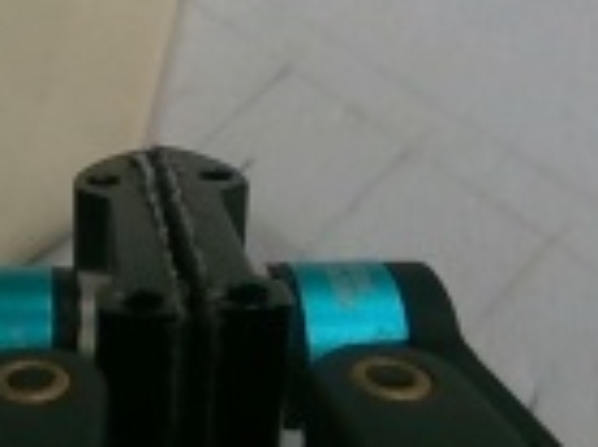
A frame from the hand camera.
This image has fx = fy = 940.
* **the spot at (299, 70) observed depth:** 4.8 inches
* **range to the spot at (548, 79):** 4.8 inches
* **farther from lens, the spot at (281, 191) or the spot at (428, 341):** the spot at (281, 191)
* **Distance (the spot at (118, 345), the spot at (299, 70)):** 2.3 inches
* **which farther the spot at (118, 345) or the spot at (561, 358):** the spot at (561, 358)
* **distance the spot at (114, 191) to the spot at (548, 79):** 2.2 inches
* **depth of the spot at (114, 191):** 3.6 inches
